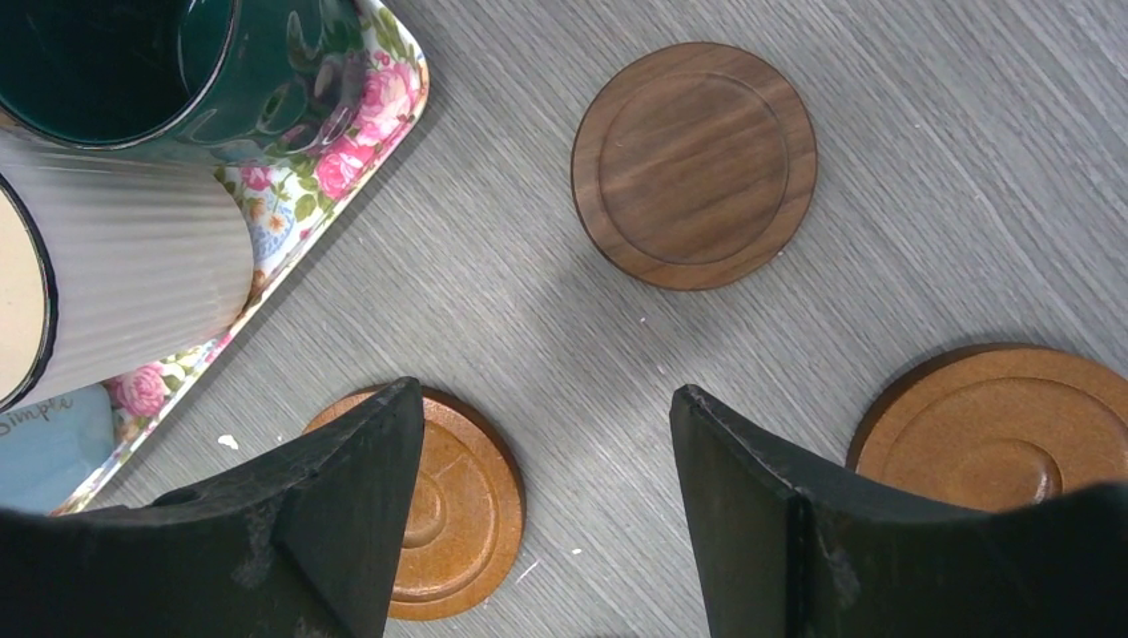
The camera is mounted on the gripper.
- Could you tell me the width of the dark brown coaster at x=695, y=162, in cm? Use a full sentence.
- To grasp the dark brown coaster at x=695, y=162, the gripper must open about 8.8 cm.
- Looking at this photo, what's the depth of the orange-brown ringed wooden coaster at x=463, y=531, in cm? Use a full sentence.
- In camera coordinates, the orange-brown ringed wooden coaster at x=463, y=531 has a depth of 25.0 cm.
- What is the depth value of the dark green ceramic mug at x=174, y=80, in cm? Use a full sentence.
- The camera sees the dark green ceramic mug at x=174, y=80 at a depth of 21.9 cm.
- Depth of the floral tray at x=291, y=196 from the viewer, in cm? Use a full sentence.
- From the viewpoint of this photo, the floral tray at x=291, y=196 is 24.0 cm away.
